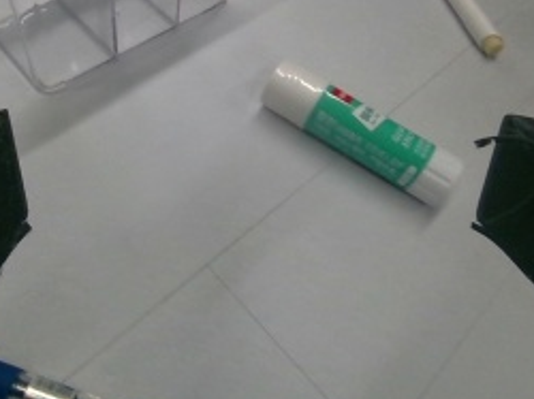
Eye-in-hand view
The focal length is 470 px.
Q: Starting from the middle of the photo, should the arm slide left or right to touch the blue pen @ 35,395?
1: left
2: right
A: 1
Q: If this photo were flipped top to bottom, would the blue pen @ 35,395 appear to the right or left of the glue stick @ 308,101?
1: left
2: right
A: 1
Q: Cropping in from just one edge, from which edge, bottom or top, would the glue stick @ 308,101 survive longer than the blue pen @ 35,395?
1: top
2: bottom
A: 2
